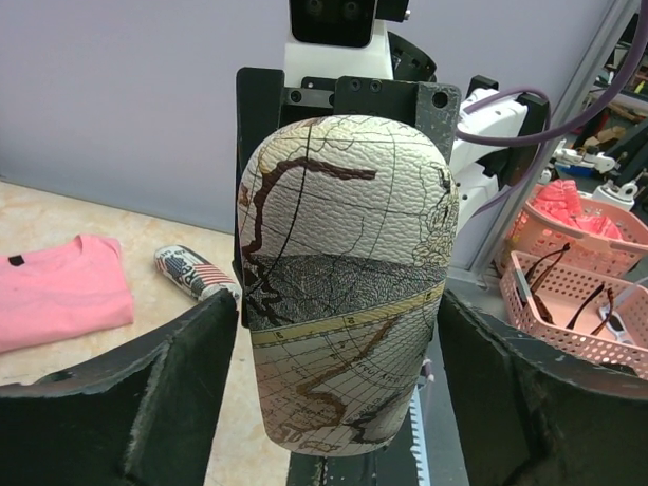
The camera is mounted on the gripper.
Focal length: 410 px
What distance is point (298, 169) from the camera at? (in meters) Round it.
0.10 m, roughly.
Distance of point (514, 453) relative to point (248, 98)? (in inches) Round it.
The distance is about 7 in.
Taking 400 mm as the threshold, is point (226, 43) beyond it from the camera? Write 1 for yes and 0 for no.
1
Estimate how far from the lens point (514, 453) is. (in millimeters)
Around 83 mm.
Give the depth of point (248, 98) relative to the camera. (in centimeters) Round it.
19 cm.
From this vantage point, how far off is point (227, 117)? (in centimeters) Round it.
Roughly 75 cm.
